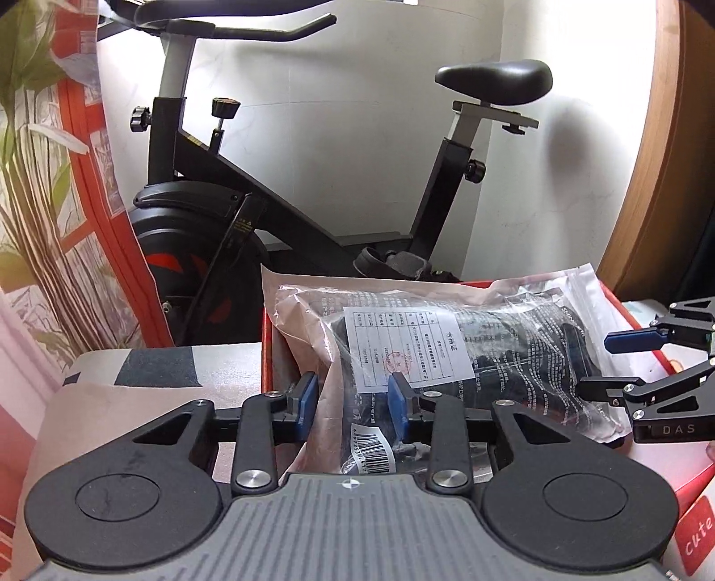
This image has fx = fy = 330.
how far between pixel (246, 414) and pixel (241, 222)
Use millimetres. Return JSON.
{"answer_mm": 596}
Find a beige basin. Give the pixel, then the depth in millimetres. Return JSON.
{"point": null, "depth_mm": null}
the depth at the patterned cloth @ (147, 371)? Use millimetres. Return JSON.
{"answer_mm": 322}
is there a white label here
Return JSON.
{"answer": true}
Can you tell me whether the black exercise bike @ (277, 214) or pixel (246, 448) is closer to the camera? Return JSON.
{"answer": "pixel (246, 448)"}
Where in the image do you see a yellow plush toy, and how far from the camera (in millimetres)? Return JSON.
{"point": null, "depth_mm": null}
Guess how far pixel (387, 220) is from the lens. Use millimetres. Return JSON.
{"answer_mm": 1010}
